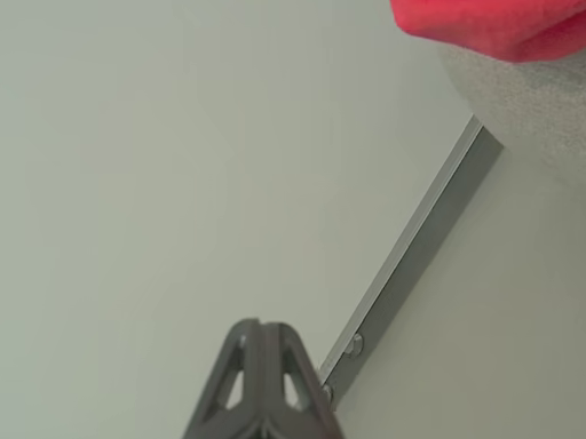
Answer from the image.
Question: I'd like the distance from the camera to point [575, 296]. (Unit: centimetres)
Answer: Estimated at 59 centimetres.

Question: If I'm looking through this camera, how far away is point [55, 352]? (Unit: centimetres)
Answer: Roughly 70 centimetres.

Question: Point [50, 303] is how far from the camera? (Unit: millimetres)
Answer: It's roughly 668 millimetres from the lens.

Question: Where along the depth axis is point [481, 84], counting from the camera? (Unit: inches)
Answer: It's about 13 inches away.

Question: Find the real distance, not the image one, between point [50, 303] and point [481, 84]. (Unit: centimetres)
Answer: Approximately 56 centimetres.

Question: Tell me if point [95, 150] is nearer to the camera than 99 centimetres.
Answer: Yes.

